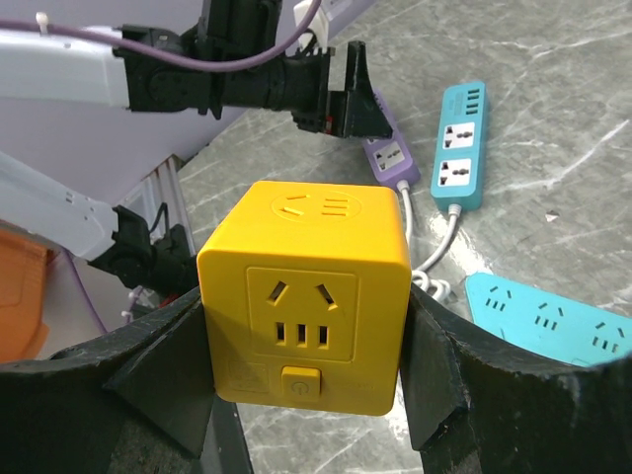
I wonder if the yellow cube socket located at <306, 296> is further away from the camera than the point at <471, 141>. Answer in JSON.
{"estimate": false}
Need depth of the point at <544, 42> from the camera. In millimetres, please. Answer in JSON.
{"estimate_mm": 476}
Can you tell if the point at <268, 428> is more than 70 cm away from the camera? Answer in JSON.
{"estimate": false}
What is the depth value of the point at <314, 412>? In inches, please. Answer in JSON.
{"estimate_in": 16.6}
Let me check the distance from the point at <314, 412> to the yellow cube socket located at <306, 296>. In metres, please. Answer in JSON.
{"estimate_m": 0.362}
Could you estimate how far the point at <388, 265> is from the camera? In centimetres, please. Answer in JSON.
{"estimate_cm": 10.1}
